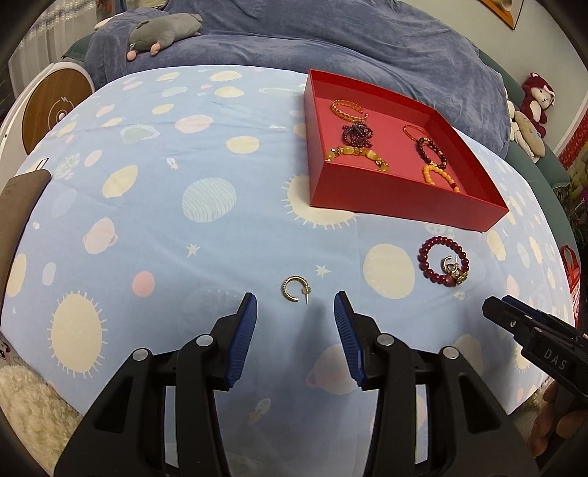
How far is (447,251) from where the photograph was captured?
0.19 m

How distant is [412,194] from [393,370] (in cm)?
15.0

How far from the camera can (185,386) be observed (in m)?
0.05

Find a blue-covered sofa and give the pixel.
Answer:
[330, 44]

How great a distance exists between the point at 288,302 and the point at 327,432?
0.09 meters

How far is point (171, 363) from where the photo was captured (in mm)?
68

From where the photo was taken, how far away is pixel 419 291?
6.38 inches

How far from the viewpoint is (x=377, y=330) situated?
0.279 ft

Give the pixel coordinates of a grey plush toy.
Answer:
(161, 35)

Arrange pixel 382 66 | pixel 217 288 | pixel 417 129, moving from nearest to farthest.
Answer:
pixel 217 288 < pixel 417 129 < pixel 382 66

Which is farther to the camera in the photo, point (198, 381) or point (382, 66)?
point (382, 66)

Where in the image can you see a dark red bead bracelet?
(443,260)

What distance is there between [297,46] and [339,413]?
1101 mm

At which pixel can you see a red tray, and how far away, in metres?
[404,205], 0.181 metres

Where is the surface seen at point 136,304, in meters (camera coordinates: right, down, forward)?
(-0.107, 0.045, 0.121)

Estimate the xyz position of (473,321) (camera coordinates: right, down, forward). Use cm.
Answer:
(17.0, 7.9, 15.3)

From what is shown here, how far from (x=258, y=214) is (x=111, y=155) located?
203 millimetres

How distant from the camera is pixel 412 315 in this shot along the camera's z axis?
0.493 ft

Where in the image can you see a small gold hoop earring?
(294, 288)

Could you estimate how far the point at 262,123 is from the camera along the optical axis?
24.6 centimetres

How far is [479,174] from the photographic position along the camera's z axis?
0.23m

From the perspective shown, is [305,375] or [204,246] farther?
[204,246]
